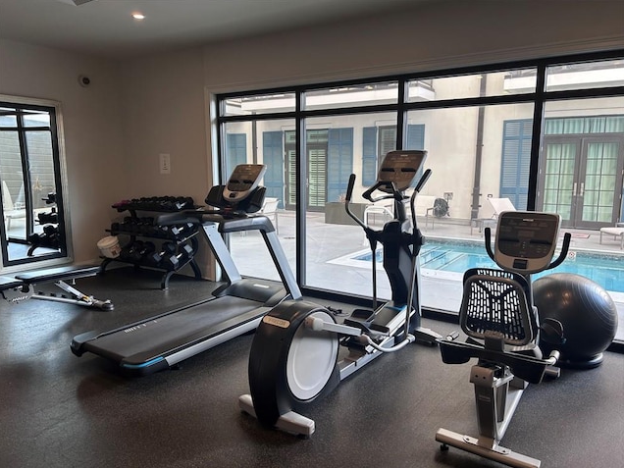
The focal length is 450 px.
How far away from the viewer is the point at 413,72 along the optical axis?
4.02 metres

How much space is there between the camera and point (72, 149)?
586 cm

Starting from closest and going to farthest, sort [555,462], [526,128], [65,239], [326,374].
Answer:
[555,462], [326,374], [526,128], [65,239]

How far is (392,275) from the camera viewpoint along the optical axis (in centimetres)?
350

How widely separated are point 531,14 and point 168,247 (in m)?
4.29

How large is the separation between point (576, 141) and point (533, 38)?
0.87m

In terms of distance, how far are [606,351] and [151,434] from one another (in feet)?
11.0

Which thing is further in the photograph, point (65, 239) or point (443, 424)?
point (65, 239)

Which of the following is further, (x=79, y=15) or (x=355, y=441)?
(x=79, y=15)

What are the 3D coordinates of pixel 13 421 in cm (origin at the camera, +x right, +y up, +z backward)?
(-169, -106, -257)

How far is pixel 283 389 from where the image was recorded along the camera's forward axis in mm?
2436

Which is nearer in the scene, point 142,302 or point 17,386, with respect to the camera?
point 17,386

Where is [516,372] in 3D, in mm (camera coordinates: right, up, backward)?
(967, -654, -2149)

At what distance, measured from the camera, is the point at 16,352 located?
137 inches

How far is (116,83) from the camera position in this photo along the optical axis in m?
6.22

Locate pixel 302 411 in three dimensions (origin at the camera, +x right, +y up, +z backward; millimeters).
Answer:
(-54, -1029, -2634)

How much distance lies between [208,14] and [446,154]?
2552 mm

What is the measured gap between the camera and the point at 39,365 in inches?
129

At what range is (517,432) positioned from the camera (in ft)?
8.18

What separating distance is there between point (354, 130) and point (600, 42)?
7.09ft

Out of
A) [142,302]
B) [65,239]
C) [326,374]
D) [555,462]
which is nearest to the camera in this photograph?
[555,462]

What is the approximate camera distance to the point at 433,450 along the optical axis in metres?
2.34

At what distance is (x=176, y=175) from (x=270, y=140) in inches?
56.3
